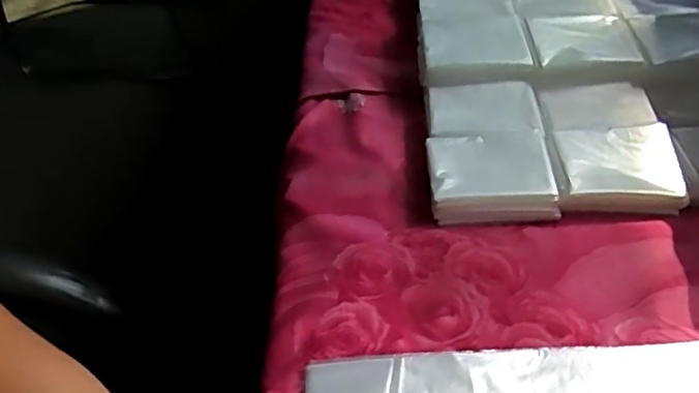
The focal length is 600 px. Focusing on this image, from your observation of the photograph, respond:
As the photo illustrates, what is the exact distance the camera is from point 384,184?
1.517ft

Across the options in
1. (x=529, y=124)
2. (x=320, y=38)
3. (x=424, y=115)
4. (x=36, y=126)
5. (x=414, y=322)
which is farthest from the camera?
(x=36, y=126)

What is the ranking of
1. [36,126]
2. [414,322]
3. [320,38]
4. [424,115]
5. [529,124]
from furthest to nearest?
[36,126] > [320,38] > [424,115] > [529,124] > [414,322]

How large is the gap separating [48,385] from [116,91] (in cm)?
161.0

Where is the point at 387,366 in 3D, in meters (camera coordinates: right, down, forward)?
(0.022, 0.100, 0.353)

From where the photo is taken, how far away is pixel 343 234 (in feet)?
1.411

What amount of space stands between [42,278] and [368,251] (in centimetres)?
22.0

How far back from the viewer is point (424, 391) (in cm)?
34.2

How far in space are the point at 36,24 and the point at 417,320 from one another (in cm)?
182.4

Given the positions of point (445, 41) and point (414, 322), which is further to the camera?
point (445, 41)

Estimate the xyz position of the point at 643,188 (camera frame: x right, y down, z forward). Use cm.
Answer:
(20.1, -0.5, 41.0)

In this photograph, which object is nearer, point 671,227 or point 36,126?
point 671,227

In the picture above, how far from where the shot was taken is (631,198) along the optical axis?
408 mm

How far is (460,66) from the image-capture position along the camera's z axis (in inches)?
19.65

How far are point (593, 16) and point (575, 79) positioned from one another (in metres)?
0.076

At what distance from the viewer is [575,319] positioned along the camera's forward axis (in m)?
0.372

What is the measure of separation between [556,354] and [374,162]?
0.201 metres

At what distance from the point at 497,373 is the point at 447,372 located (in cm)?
2.9

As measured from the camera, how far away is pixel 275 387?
35.9 cm

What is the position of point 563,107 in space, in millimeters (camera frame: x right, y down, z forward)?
(169, -71, 474)

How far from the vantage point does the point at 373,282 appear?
0.397 meters

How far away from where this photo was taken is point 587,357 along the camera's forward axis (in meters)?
0.353

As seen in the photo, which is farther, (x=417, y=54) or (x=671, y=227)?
(x=417, y=54)
